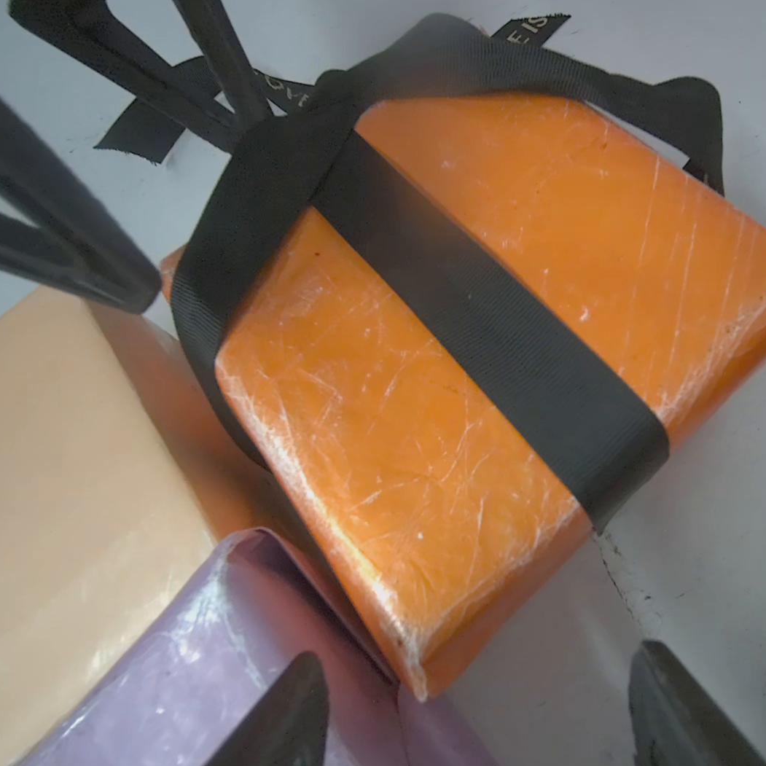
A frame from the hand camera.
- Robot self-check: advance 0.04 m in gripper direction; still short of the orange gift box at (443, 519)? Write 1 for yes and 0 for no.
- 0
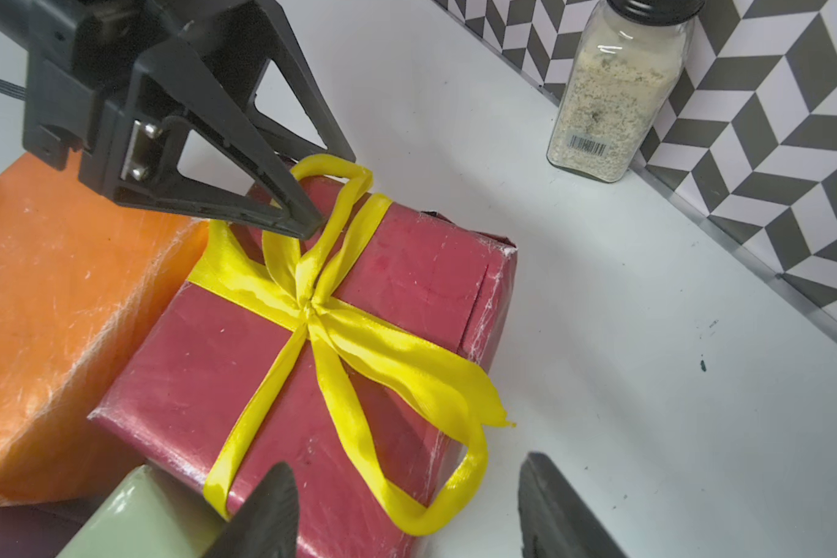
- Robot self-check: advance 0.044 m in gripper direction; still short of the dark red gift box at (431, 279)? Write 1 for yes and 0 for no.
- 1
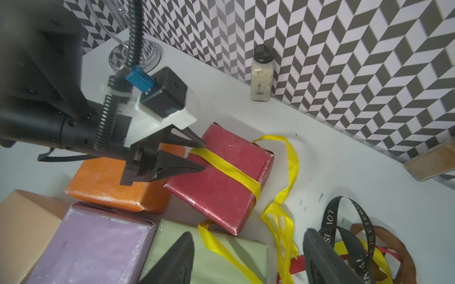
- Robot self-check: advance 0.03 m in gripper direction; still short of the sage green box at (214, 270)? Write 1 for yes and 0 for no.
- 1
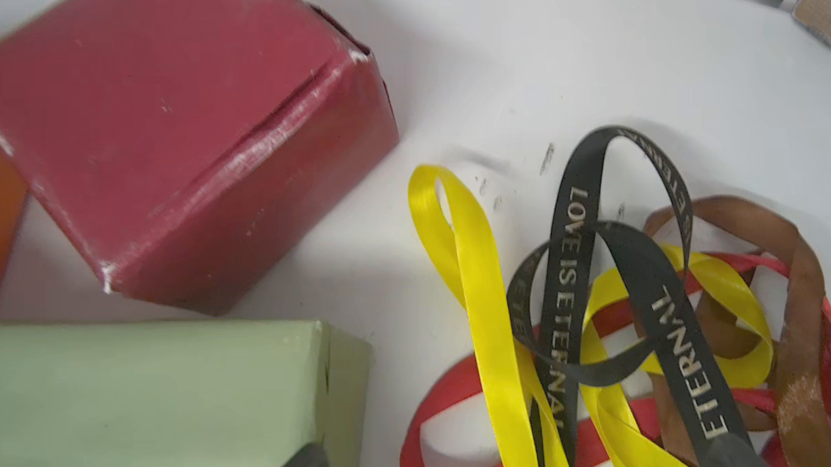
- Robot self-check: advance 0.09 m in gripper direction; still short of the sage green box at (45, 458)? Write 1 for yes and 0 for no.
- 0
